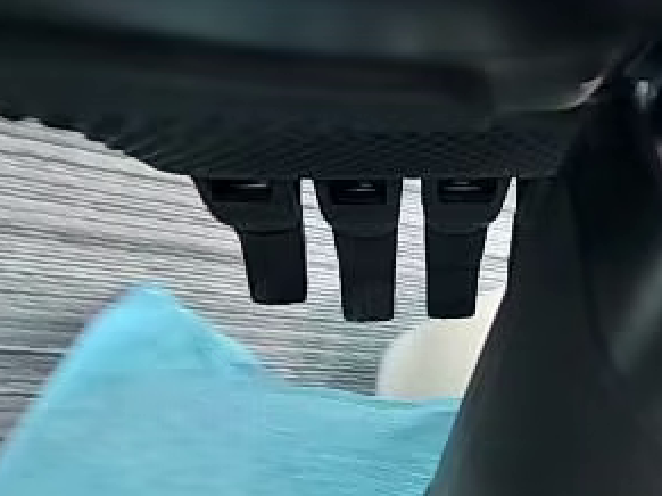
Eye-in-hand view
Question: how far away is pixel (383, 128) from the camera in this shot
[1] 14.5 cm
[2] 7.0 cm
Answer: [2] 7.0 cm

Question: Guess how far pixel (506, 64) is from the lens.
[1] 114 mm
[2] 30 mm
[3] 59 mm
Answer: [3] 59 mm

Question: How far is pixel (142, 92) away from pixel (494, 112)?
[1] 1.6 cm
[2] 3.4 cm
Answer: [2] 3.4 cm

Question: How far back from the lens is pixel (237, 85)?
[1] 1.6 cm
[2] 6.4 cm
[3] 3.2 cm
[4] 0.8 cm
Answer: [2] 6.4 cm

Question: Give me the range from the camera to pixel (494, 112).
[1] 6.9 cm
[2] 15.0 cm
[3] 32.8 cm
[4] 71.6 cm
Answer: [1] 6.9 cm

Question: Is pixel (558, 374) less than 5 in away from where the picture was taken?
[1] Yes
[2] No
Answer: [1] Yes

